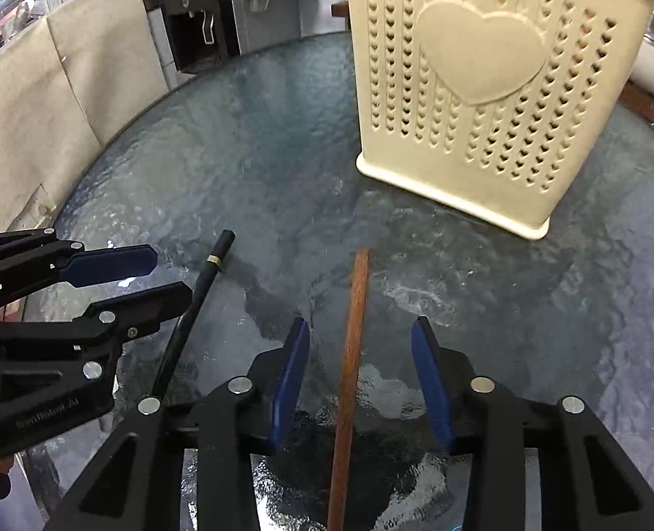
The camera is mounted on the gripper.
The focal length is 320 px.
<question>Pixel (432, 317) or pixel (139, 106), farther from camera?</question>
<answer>pixel (139, 106)</answer>
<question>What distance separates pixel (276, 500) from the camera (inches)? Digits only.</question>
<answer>4.2</answer>
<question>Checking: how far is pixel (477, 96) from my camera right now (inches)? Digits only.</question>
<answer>4.6</answer>
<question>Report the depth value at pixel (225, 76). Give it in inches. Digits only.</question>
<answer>13.5</answer>
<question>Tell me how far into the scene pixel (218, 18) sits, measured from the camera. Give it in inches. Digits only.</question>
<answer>22.1</answer>
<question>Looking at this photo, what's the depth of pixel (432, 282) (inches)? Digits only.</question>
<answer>6.2</answer>
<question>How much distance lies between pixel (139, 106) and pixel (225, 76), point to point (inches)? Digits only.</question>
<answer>27.9</answer>
